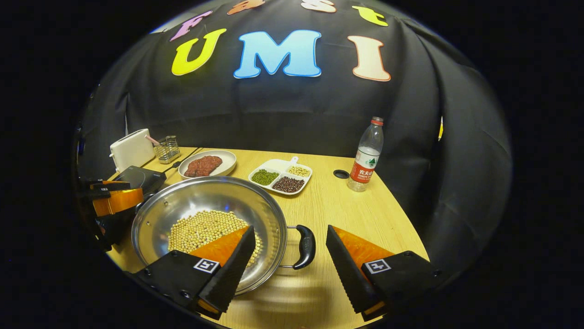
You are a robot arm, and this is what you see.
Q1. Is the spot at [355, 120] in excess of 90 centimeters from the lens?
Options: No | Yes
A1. No

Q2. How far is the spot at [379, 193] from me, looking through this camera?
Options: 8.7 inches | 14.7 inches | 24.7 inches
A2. 14.7 inches

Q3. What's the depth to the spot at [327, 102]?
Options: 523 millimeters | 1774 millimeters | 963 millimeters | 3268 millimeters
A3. 523 millimeters

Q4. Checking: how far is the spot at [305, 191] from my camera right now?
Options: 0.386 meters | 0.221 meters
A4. 0.386 meters

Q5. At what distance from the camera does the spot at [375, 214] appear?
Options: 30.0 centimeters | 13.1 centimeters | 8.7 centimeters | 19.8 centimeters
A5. 30.0 centimeters

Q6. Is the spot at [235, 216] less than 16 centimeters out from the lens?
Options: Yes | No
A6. No

